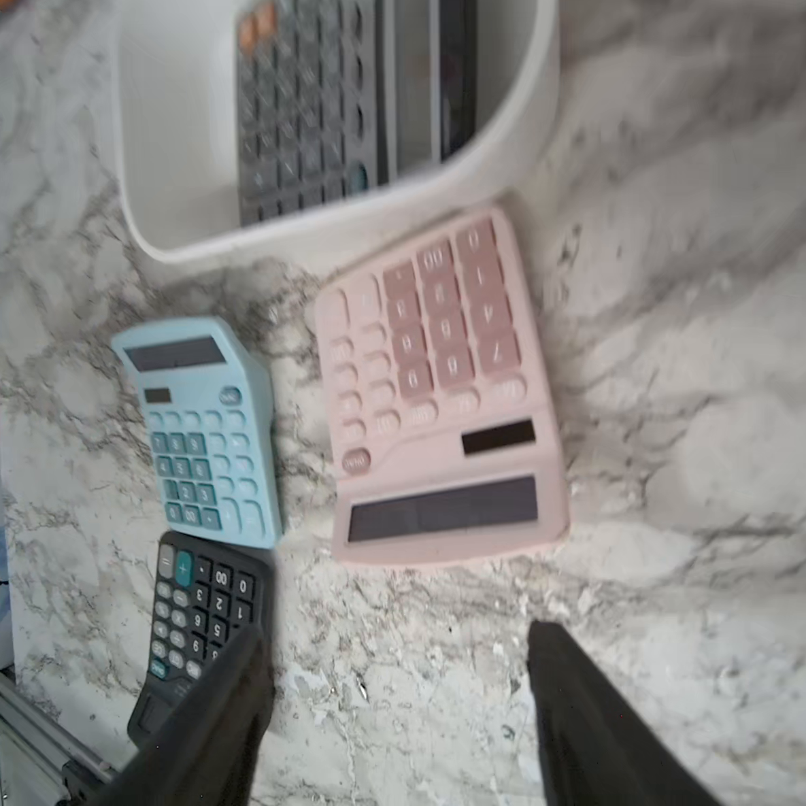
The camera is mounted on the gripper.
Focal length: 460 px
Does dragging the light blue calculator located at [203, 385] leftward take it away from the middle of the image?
Yes.
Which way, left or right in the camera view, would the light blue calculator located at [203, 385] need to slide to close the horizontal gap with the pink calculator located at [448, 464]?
Right.
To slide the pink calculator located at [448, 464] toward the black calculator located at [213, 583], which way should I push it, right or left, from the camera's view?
Left.
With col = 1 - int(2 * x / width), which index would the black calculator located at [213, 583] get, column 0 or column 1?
Column 1.
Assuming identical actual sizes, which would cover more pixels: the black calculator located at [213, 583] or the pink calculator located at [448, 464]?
The pink calculator.
